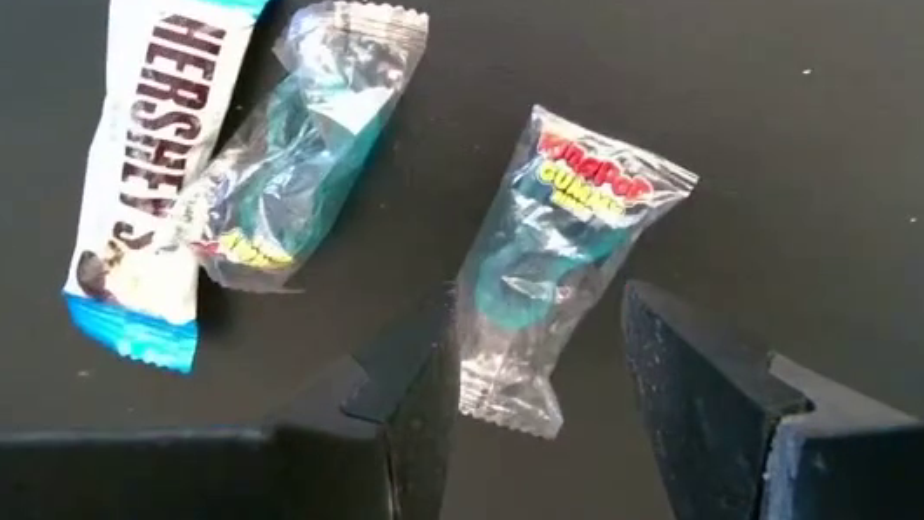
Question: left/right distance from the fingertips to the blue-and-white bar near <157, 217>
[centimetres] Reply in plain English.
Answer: The lateral shift required before the jaws line up with the blue-and-white bar near <157, 217> is 8.5 centimetres to the left.

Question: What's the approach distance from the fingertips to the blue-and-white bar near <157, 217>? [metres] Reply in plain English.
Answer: For the fingertips to be even with the blue-and-white bar near <157, 217>, the arm must advance 0.018 metres.

